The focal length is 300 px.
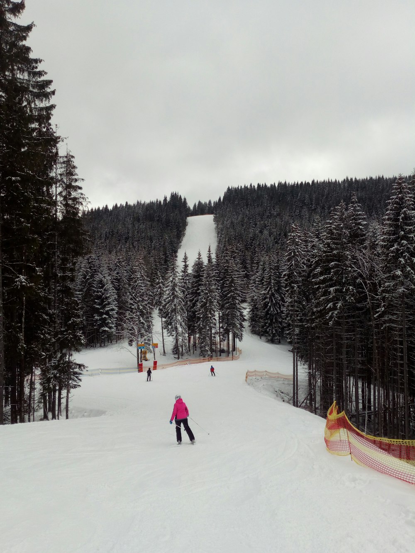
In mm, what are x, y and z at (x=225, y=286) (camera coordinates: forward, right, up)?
(49062, 2989, -1580)

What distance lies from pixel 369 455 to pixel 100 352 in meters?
50.7

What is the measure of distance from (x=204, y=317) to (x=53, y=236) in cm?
3306

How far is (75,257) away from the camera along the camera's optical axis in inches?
665

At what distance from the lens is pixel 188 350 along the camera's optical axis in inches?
2073

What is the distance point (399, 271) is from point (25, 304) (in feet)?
64.5

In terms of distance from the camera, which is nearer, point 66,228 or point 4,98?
point 4,98

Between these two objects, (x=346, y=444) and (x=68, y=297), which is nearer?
(x=346, y=444)

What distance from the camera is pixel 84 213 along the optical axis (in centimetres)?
1627

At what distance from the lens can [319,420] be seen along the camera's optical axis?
45.3 ft

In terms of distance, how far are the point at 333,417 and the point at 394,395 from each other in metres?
16.4

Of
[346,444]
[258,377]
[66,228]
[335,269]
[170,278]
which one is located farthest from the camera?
[170,278]

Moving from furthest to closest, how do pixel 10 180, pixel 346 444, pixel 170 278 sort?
pixel 170 278, pixel 10 180, pixel 346 444

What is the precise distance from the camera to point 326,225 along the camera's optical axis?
2219cm

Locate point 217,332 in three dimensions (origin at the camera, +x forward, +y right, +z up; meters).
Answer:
(49.09, 1.62, -9.35)

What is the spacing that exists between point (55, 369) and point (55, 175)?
1026cm

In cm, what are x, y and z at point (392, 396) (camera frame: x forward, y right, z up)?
(2170, 1354, -878)

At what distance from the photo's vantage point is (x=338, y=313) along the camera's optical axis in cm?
2091

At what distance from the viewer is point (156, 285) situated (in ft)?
222

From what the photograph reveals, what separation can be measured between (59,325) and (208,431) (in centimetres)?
1028

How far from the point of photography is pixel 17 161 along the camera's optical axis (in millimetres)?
11305

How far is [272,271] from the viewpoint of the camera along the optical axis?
5534cm
